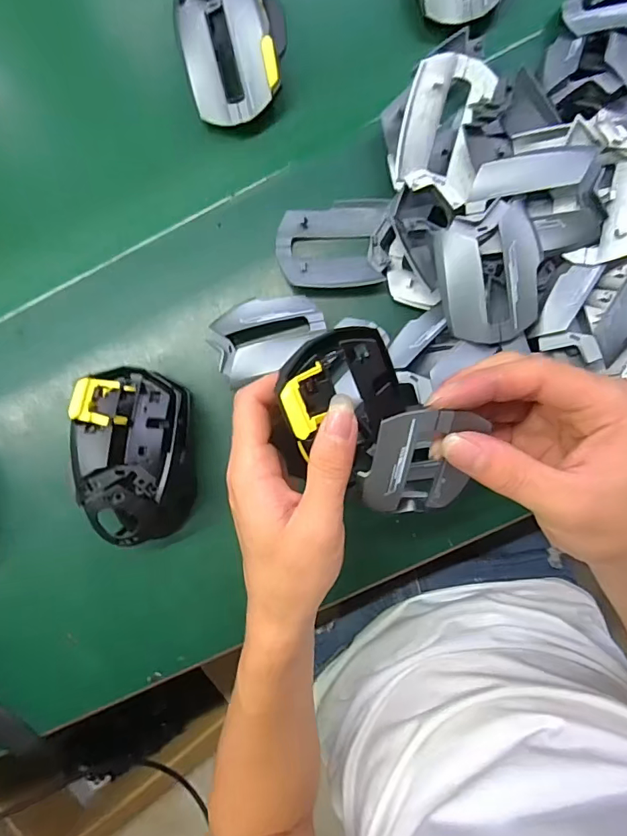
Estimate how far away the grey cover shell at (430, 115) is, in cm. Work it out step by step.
Edges: (459, 52), (419, 189)
Real span ≈ 8.6 cm
Span in the image = √((459 - 419)² + (189 - 52)²) = 143 px
Focal length ≈ 480 px
Depth = focal length · real span / span in the image = 480 · 8.6 / 143 = 28.9 cm
